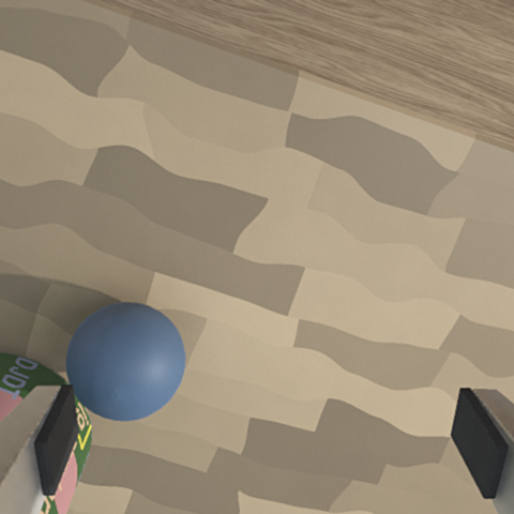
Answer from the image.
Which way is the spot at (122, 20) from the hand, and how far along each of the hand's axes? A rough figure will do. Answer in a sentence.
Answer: For the tool tip to get to the spot at (122, 20), move it 43mm left, 66mm up and 113mm forward.
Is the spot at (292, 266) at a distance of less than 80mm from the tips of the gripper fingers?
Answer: no
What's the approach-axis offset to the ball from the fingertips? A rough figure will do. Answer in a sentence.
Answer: Moving straight along its axis, the tool tip reaches the level of the ball after 70mm.
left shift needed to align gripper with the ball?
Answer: yes
